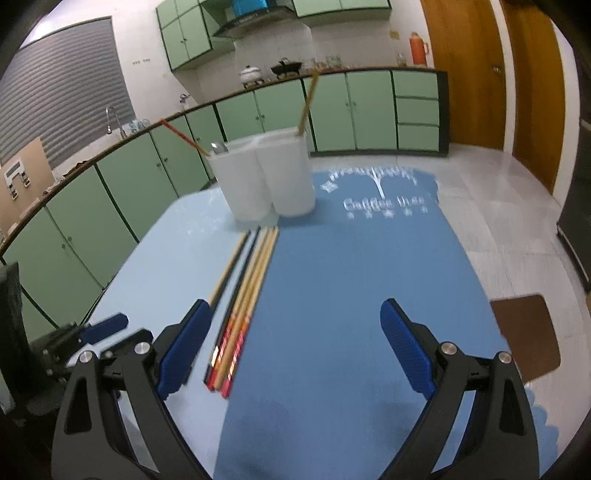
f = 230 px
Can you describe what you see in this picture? Your gripper with blue pads is over a blue-covered table holding a row of chopsticks and white containers, in a kitchen with green cabinets.
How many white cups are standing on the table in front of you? Two white cups.
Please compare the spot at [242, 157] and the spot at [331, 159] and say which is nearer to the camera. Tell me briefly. The nearer one is the spot at [242, 157].
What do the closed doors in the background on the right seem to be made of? They seem to be made of wood.
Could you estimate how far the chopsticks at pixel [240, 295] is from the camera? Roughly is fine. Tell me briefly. It's 25 cm away.
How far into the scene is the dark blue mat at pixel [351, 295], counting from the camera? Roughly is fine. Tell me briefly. 22 cm or so.
